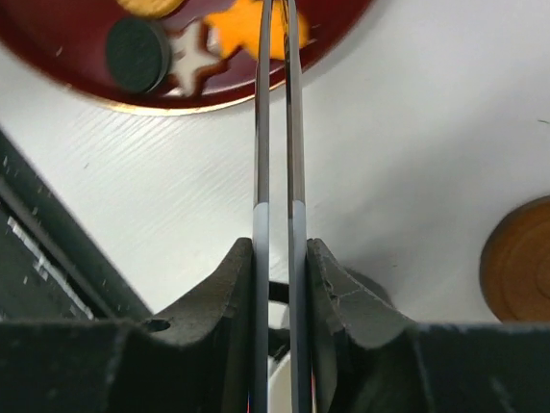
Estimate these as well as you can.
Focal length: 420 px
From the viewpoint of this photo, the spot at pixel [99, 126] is 29.1 cm away.
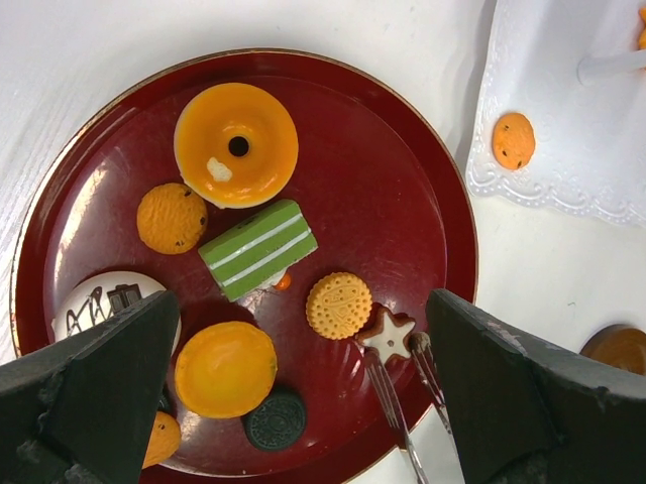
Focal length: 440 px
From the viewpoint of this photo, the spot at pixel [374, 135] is 30.6 cm away.
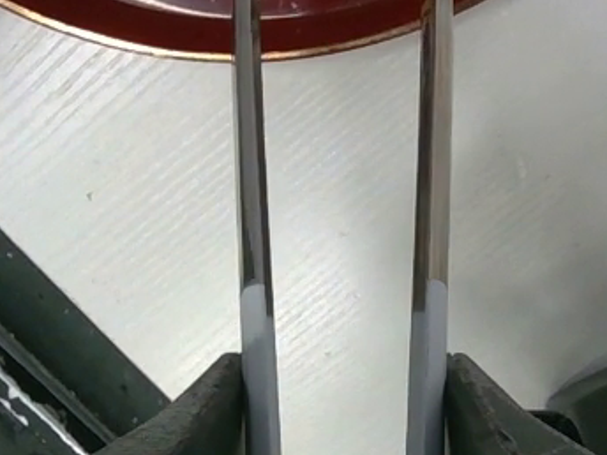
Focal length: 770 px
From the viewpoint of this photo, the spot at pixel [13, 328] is 29.2 cm away.
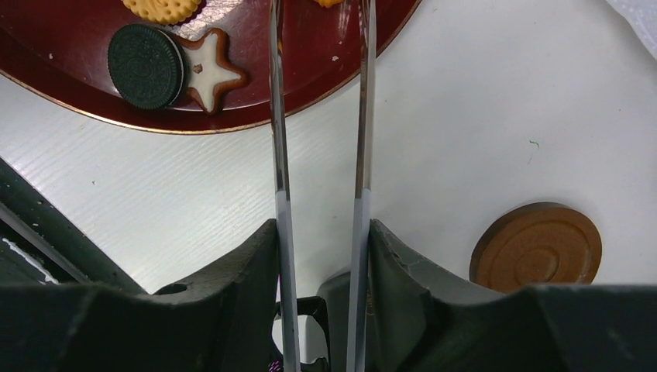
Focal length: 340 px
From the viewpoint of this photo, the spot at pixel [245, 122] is 20.0 cm away.
